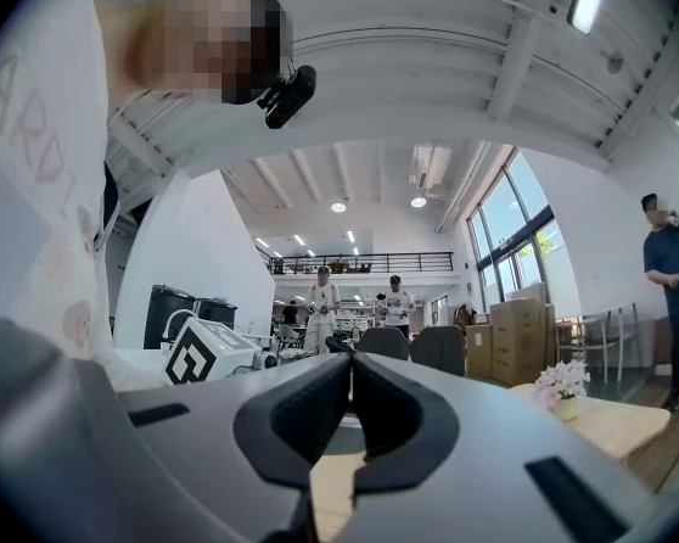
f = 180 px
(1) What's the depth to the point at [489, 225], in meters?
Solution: Approximately 4.450 m
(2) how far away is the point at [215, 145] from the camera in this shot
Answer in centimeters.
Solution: Approximately 164.0 cm
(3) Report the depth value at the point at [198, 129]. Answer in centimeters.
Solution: Approximately 148.6 cm
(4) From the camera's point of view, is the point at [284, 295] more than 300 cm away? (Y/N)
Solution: Y
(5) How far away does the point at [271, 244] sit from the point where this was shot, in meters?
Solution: Approximately 7.764 m
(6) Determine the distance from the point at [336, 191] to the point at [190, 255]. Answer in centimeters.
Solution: Approximately 565.1 cm
